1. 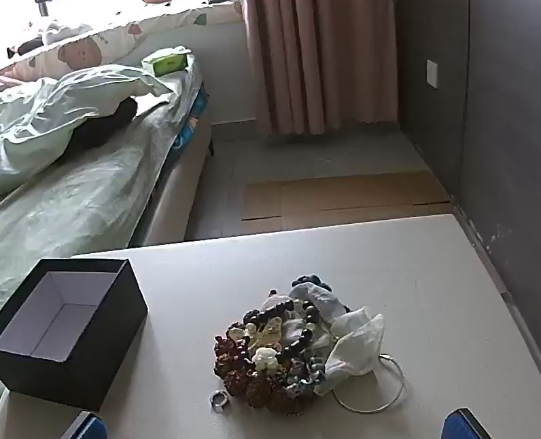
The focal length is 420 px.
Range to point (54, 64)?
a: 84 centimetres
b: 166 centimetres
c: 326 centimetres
b
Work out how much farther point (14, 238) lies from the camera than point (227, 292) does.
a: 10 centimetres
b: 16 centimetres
b
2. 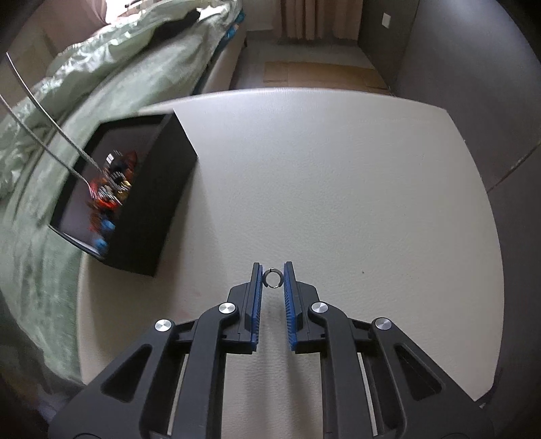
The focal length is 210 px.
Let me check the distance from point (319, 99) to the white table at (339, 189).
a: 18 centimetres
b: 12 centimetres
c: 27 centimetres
b
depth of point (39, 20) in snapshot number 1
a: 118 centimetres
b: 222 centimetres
b
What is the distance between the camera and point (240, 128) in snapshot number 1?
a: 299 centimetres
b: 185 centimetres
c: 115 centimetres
b
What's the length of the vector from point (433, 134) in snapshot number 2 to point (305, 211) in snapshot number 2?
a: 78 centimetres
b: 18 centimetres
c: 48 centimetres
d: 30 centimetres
b
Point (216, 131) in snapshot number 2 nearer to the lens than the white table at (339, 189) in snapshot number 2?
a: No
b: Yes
a
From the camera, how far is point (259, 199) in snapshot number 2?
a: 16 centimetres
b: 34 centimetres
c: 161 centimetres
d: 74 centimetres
a
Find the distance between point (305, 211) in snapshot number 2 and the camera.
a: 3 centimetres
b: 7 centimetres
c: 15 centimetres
c
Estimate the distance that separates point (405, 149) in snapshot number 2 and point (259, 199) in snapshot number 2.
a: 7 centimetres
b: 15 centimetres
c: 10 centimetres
b
